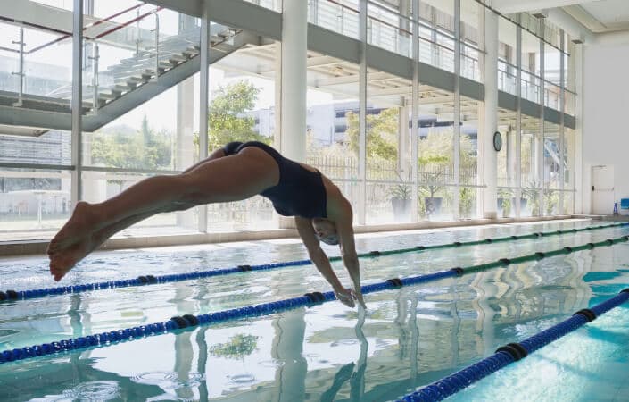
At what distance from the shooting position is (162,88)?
9719 millimetres

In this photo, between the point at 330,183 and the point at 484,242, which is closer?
the point at 330,183

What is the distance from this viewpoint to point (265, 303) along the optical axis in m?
4.27

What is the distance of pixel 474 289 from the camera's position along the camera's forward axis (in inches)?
207

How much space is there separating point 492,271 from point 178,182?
4827mm

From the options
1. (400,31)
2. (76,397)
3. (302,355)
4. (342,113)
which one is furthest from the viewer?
(342,113)

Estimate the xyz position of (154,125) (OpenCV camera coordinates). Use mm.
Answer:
(-2477, -1169, 9445)

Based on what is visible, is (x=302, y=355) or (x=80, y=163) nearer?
(x=302, y=355)

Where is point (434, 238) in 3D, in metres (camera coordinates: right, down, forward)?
(2.21, 0.68, 11.25)

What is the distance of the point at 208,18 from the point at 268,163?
25.6 ft

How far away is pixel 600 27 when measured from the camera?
22.9 meters

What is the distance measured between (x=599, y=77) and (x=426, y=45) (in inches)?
487

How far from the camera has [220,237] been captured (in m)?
9.94

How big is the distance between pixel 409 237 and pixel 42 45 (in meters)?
6.95

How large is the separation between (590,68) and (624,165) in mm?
4194

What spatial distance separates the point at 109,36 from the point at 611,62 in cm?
2140

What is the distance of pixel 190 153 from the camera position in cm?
993

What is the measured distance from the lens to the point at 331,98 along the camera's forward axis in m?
15.8

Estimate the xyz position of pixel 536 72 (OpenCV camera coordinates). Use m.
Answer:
(8.06, -4.64, 22.09)

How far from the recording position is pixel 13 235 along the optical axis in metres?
7.71

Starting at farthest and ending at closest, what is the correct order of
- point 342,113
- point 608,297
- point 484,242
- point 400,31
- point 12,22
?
point 342,113 > point 400,31 > point 484,242 > point 12,22 > point 608,297

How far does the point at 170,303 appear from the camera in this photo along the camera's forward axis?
4469 millimetres

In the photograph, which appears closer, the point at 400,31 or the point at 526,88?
the point at 400,31
